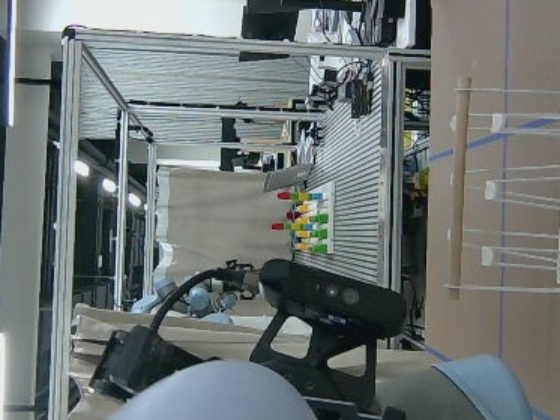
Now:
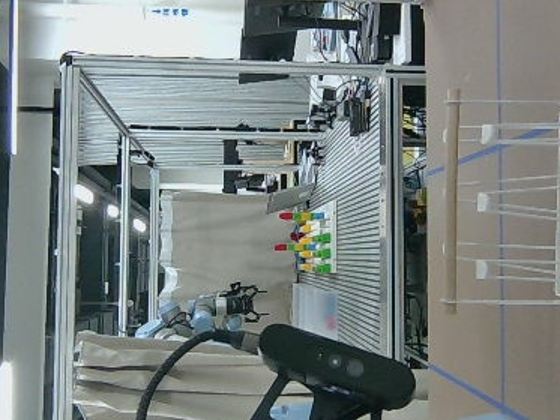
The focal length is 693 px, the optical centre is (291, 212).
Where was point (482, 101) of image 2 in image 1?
[491, 89]
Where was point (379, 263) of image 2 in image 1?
[376, 245]
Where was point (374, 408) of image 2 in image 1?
moved
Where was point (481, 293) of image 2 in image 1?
[484, 279]
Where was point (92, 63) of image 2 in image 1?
[94, 38]
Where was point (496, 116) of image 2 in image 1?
[502, 104]
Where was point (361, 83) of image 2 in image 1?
[363, 65]
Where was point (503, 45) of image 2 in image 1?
[512, 33]
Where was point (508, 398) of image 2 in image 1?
hidden
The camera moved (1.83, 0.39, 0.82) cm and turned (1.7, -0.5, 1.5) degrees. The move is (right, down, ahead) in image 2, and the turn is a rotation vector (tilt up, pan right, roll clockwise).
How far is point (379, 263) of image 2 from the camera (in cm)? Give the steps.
In image 1: (376, 245)
Lens distortion: small
Corrected for the turn = (376, 245) rotated by (-1.7, 0.5, -1.5) degrees = (383, 263)
Disparity in x = 383 − 379 = 4 px, too small to triangulate
Depth ≈ 211.9 cm
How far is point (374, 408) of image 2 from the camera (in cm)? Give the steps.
In image 1: it moved, so can't triangulate
Depth ≈ 37.5 cm
